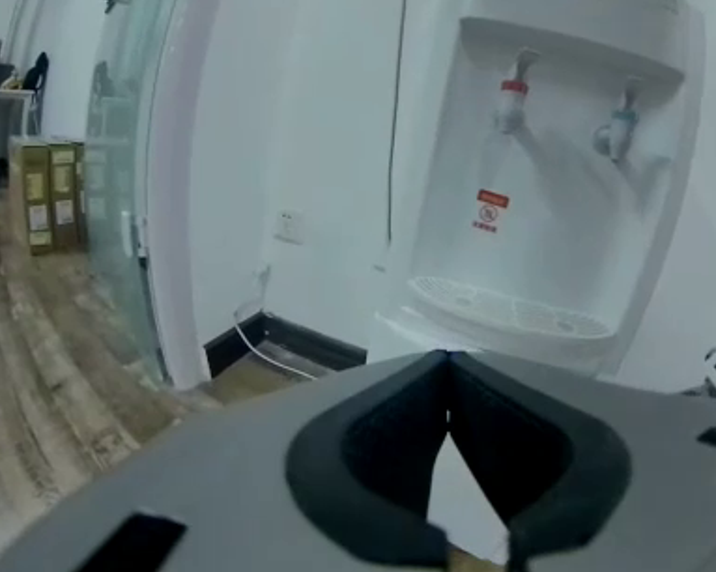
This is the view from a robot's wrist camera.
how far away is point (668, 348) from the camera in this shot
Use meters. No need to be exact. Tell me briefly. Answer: Estimated at 0.42 metres.
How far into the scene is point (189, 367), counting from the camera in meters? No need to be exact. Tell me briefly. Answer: Approximately 0.67 metres.
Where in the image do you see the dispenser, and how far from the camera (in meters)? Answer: (556, 148), 0.21 metres
